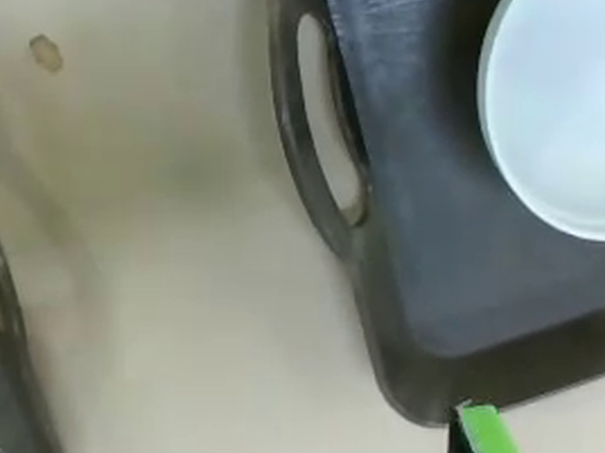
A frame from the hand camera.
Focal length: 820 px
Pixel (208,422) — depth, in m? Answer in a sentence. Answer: Along the camera's viewing axis, pixel (208,422) is 0.367 m out.
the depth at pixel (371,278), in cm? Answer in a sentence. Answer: From where the picture was taken, pixel (371,278) is about 33.2 cm away.
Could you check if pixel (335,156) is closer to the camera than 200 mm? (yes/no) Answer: No.
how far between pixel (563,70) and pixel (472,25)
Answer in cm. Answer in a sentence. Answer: distance from pixel (563,70) to pixel (472,25) is roughly 4.1 cm
